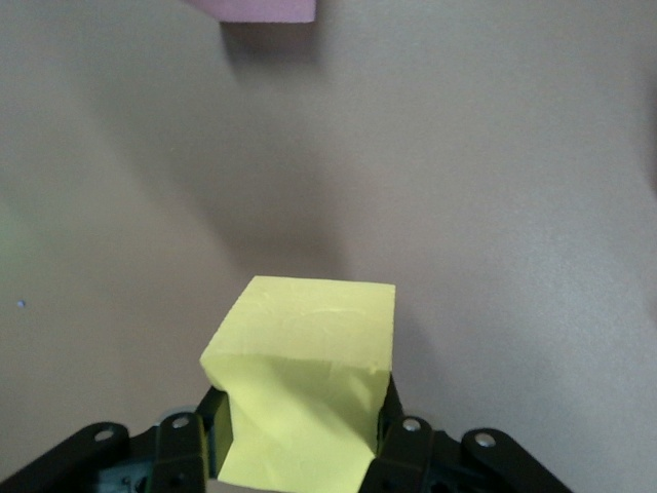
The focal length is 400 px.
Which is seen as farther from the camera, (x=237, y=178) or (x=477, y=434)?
(x=237, y=178)

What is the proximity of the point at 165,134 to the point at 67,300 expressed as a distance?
16.5cm

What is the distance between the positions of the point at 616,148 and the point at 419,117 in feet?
0.350

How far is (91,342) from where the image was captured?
0.323 m

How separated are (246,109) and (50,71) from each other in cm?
14.3

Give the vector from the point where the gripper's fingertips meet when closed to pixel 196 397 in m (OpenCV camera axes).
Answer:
(-0.097, 0.055, 0.151)

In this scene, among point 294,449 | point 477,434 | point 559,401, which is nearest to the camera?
point 477,434

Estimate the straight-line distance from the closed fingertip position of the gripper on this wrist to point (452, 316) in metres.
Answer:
0.128

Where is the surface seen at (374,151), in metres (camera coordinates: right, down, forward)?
(0.025, -0.060, 0.238)

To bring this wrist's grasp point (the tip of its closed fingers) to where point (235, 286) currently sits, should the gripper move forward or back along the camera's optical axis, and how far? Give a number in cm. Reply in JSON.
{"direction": "forward", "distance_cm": 11.8}

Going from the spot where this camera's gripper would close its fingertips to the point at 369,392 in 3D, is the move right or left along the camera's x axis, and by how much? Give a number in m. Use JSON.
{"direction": "right", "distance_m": 0.022}

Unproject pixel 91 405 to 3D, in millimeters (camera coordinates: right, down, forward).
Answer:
(-208, 133, 341)

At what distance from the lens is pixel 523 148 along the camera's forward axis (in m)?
0.222

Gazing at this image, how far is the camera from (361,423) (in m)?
0.128

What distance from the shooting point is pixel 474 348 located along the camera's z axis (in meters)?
0.258

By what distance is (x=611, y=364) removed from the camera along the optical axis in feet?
0.798

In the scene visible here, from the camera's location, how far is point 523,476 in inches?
3.65

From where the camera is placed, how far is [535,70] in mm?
211

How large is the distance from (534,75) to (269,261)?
191 millimetres

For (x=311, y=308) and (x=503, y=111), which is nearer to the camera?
(x=311, y=308)

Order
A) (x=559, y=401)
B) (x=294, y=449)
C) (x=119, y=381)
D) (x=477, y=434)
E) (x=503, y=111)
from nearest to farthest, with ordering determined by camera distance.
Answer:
(x=477, y=434) → (x=294, y=449) → (x=503, y=111) → (x=559, y=401) → (x=119, y=381)

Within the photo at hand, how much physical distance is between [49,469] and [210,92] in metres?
0.217

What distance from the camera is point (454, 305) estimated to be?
0.254 meters

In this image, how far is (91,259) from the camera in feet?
0.988

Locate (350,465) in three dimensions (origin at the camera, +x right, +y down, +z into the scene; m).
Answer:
(0.006, 0.073, 0.135)

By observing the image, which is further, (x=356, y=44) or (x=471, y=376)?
(x=471, y=376)

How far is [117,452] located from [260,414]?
0.142 feet
